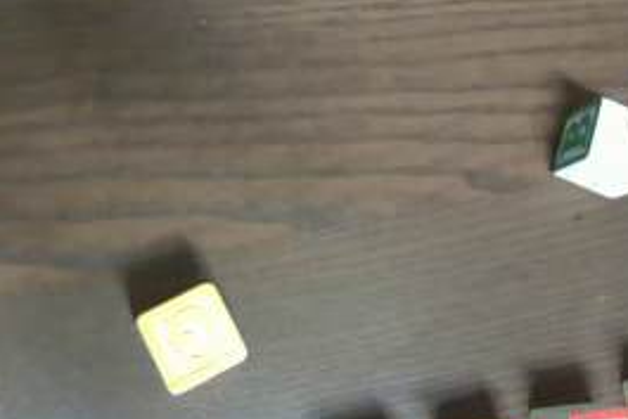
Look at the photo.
Q1. If a divider were set up midway between the pale cube located at (614,136) and the yellow-faced cube located at (188,332), which compartment would the yellow-faced cube located at (188,332) end up in, from the camera's view: right or left?
A1. left

Q2. Cropping in from just one edge, from which edge, top or bottom, would the yellow-faced cube located at (188,332) survive longer than the pale cube located at (614,136)?
A2. top

Q3. If this photo were mirrored left-to-right, would the yellow-faced cube located at (188,332) appear on the right or left of the pale cube located at (614,136)?
A3. right

